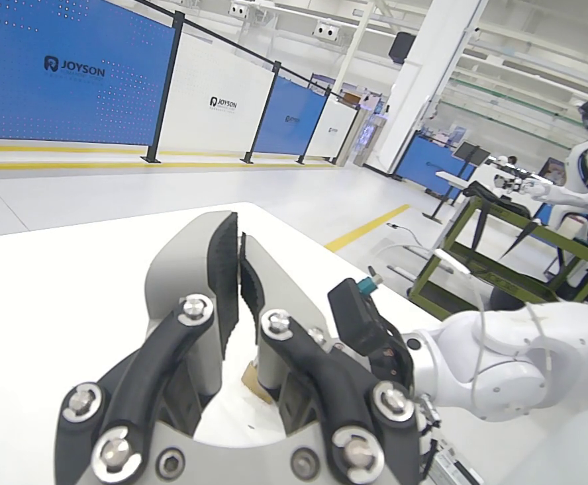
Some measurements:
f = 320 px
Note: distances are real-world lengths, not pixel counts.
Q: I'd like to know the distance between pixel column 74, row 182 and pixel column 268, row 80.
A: 2.43 m
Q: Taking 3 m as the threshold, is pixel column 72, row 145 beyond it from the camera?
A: No
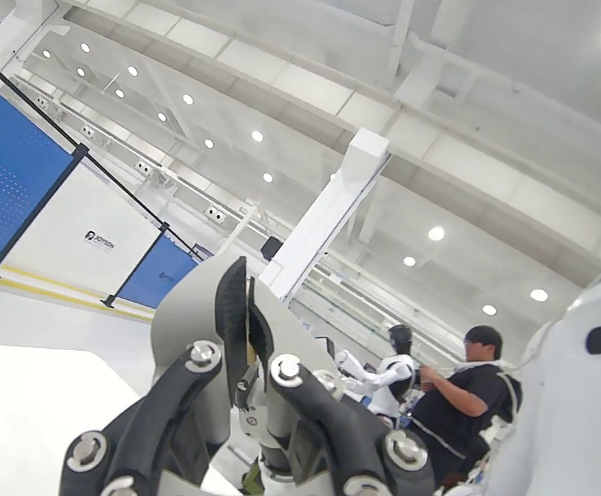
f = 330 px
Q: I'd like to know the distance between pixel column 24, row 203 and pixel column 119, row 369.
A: 1.35 m
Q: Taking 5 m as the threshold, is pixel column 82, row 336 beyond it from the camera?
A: No
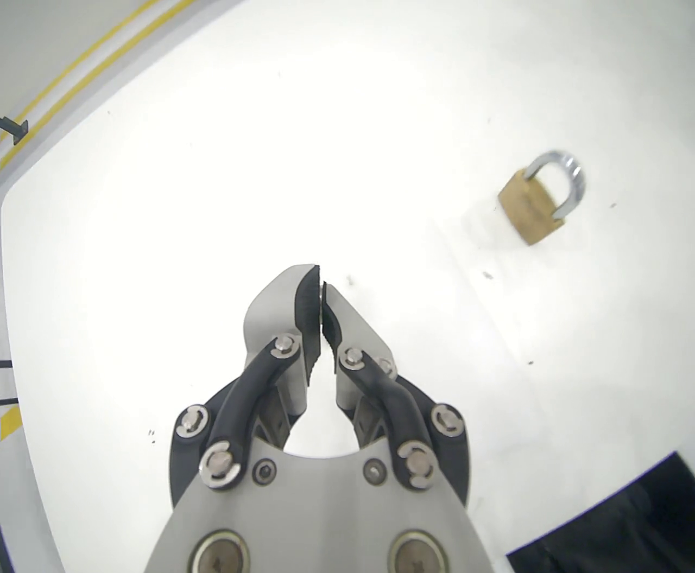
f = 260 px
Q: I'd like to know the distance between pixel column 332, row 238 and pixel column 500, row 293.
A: 0.13 m
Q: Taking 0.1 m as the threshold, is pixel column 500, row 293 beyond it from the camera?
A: Yes
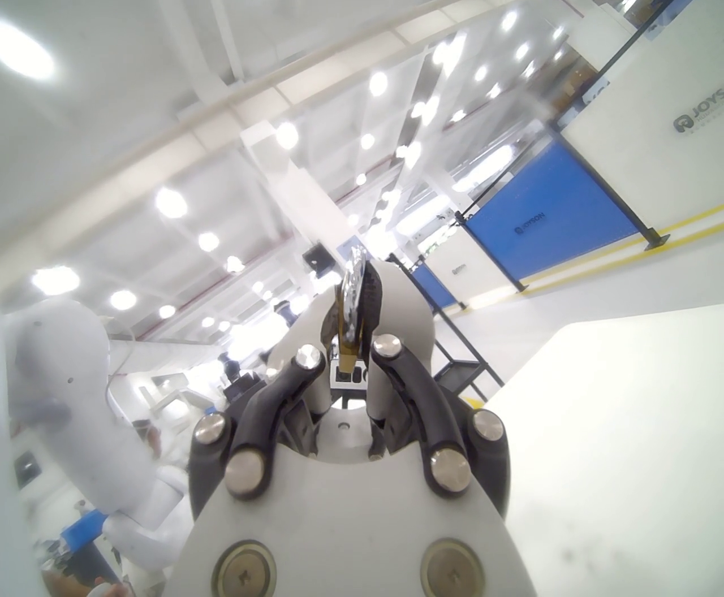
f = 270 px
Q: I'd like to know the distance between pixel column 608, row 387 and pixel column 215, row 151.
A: 4.13 m
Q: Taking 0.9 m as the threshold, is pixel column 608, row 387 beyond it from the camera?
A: No
